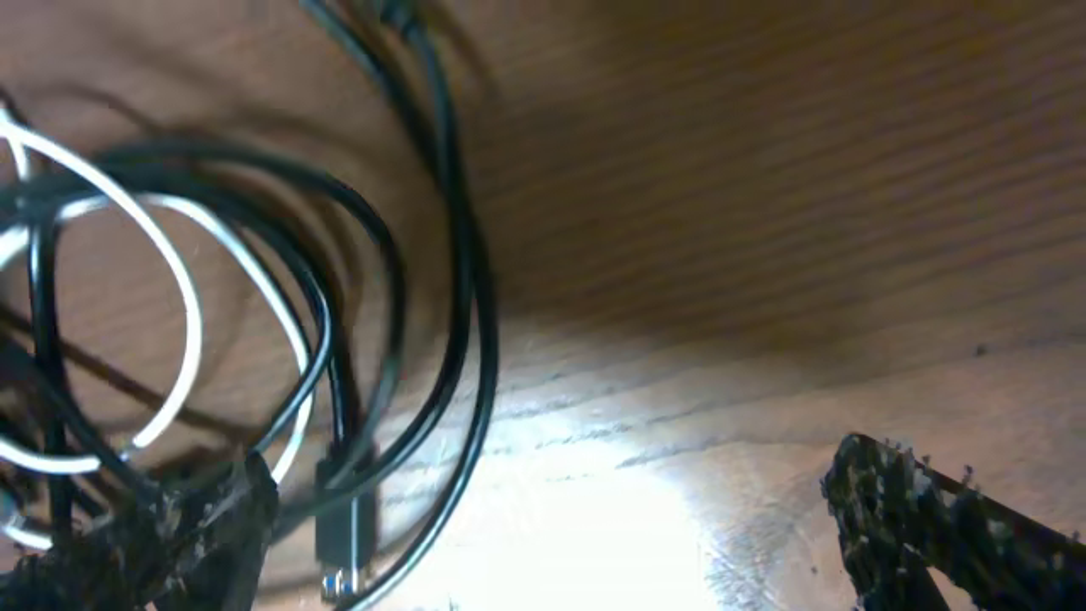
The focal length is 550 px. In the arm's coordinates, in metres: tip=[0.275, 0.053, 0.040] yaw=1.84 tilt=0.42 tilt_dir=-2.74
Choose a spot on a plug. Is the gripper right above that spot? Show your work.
Plug: at (345, 523)
Where the gripper would land: (549, 431)
Offset right in the picture ≈ -0.056 m
Offset up in the picture ≈ -0.028 m
Picture right, in the arm's axes = (cos(yaw), sin(yaw)) = (cos(1.84), sin(1.84)) = (-0.266, 0.964)
Picture up, in the arm's axes = (-sin(yaw), cos(yaw)) = (-0.964, -0.266)
Move = offset right × picture right + offset up × picture up = -0.056 × (-0.266, 0.964) + (-0.028) × (-0.964, -0.266) = (0.042, -0.047) m
New position = tip + move = (0.275, 0.053) + (0.042, -0.047) = (0.317, 0.006) m
Length of the move = √(0.042² + (-0.047)²) = 0.063 m
Lined up (within 0.02 m)? 0.063 ≥ 0.02, so no
